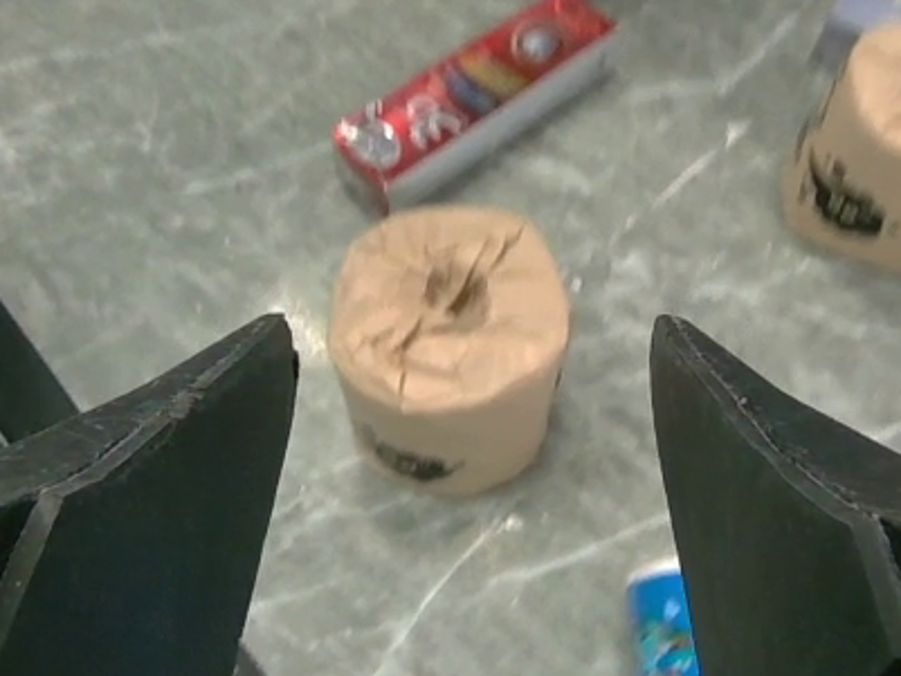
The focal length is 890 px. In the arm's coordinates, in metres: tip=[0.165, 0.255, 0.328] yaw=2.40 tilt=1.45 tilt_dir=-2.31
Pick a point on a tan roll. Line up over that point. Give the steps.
Tan roll: pixel (450, 299)
Where the gripper would land: (482, 631)
Gap right in the image ≈ -0.015 m
Gap up in the image ≈ 0.122 m
Image right, in the arm's axes = (cos(yaw), sin(yaw)) = (cos(2.40), sin(2.40)) = (-0.737, 0.675)
Image up, in the arm's axes = (-sin(yaw), cos(yaw)) = (-0.675, -0.737)
Move = gap right × image right + gap up × image up = -0.015 × (-0.737, 0.675) + 0.122 × (-0.675, -0.737) = (-0.071, -0.100) m
Goal = tip + move = (0.165, 0.255) + (-0.071, -0.100) = (0.094, 0.155) m
Distance to move = √((-0.071)² + (-0.100)²) = 0.123 m
Already lined up (within 0.02 m)? 0.123 ≥ 0.02, so no
